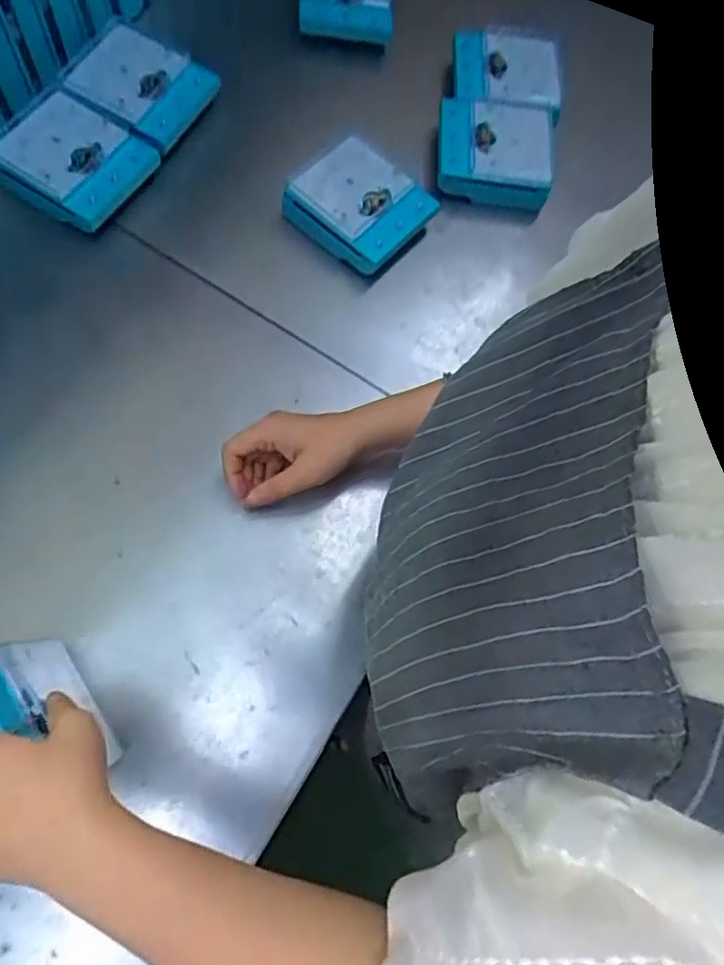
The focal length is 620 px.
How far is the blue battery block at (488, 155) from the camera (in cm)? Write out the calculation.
Opposite edges: (437, 155), (552, 155)
Real size ~ 11.6 cm
Apparent size = 552 - 437 = 115 px
Depth = focal length * real size / apparent size = 620 * 11.6 / 115 = 62.5 cm
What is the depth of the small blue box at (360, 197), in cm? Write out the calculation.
Opposite edges: (301, 170), (400, 252)
Real size ~ 12.0 cm
Apparent size = sqrt((400 - 301)**2 + (252 - 170)**2) = 129 px
Depth = focal length * real size / apparent size = 620 * 12.0 / 129 = 57.7 cm
